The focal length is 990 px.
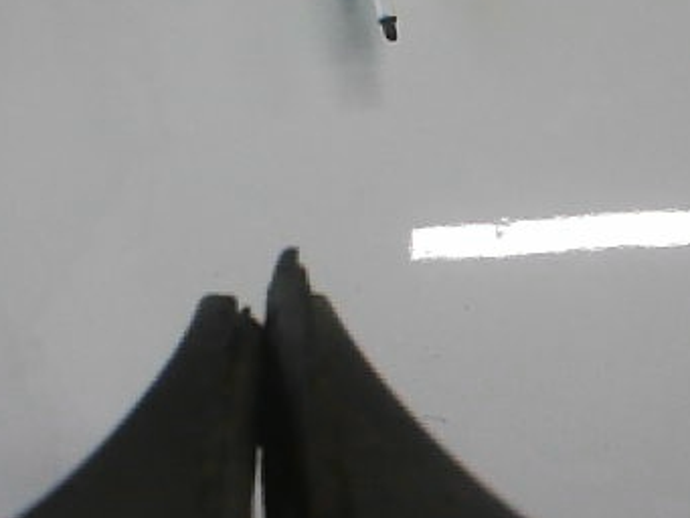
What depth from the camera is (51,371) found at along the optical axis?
37.2 centimetres

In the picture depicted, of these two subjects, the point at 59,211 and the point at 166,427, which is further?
the point at 59,211

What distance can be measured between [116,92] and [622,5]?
0.198 m

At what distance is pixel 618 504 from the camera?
36.6 cm

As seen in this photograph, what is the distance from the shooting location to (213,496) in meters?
0.078

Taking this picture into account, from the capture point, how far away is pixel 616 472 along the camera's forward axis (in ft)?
1.204

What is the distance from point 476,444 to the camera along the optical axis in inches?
14.50

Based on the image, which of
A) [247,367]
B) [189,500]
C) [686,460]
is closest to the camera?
[189,500]

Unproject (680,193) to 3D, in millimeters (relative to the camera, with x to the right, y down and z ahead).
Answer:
(122, -25, 375)

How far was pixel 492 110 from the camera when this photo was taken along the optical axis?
14.89 inches

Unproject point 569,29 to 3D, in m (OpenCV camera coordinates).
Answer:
(0.086, -0.088, 0.381)

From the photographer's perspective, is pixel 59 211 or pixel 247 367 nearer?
pixel 247 367

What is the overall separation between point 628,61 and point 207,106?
0.528ft

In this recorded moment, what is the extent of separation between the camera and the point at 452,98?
14.92 inches

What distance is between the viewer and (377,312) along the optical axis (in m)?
0.373

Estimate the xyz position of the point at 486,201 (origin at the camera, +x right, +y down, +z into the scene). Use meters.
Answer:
(0.053, -0.022, 0.376)

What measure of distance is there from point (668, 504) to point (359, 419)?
30.2cm

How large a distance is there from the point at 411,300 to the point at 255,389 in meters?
0.259

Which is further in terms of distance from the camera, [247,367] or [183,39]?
[183,39]

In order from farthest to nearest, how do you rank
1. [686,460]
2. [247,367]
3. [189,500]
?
[686,460] → [247,367] → [189,500]

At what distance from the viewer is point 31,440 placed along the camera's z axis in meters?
0.370

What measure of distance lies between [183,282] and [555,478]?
5.88 inches
